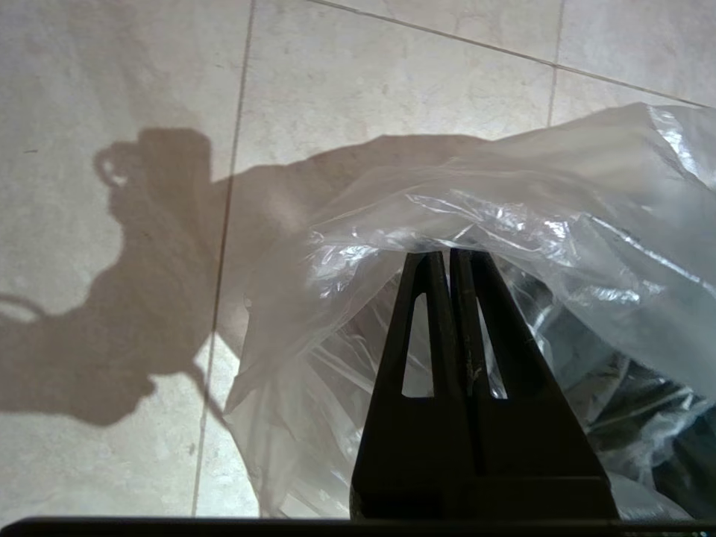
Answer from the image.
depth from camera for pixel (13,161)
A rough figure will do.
412 mm
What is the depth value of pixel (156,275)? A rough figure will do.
439 mm
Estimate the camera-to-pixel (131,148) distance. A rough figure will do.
429 mm
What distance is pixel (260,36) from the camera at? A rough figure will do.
437 mm
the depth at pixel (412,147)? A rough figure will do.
475 mm
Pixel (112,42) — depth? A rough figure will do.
416 mm
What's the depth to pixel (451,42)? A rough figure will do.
471 mm
